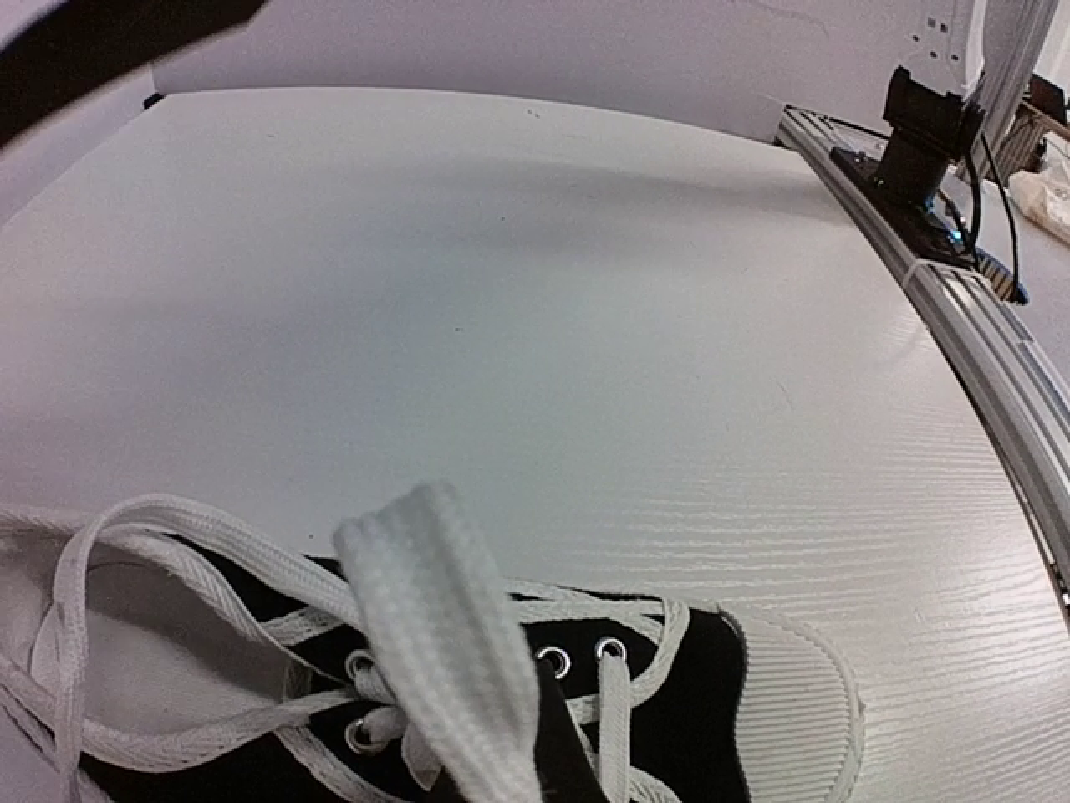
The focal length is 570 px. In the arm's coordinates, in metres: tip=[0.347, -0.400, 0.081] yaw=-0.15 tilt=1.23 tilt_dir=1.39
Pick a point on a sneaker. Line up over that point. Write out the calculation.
Sneaker: at (188, 659)
Going straight down, the gripper lands at: (496, 749)
Offset right in the picture ≈ -0.083 m
Offset up in the picture ≈ 0.007 m
Picture right, in the arm's axes = (cos(yaw), sin(yaw)) = (cos(-0.15), sin(-0.15)) = (0.989, -0.149)
Picture up, in the arm's axes = (-sin(yaw), cos(yaw)) = (0.149, 0.989)
Move = offset right × picture right + offset up × picture up = -0.083 × (0.989, -0.149) + 0.007 × (0.149, 0.989) = (-0.081, 0.019) m
New position = tip + move = (0.347, -0.400) + (-0.081, 0.019) = (0.266, -0.381) m
Length of the move = √((-0.081)² + 0.019²) = 0.083 m
Lined up before moving (within 0.02 m)? 0.083 ≥ 0.02, so no
